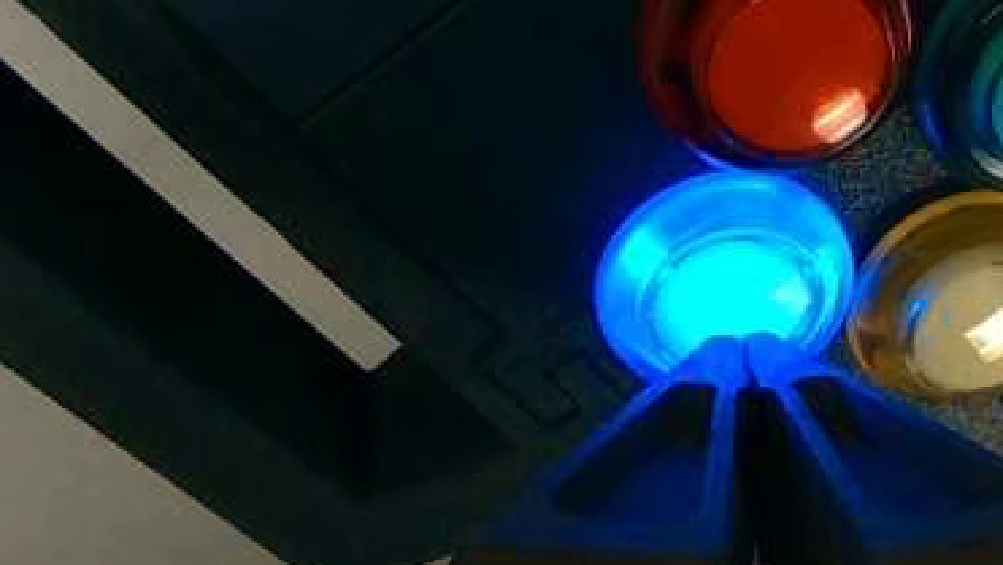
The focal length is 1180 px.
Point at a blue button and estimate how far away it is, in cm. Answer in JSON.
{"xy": [725, 274], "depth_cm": 13.9}
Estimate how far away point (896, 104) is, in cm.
14.1
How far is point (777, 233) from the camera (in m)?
0.14
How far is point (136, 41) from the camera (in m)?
0.12
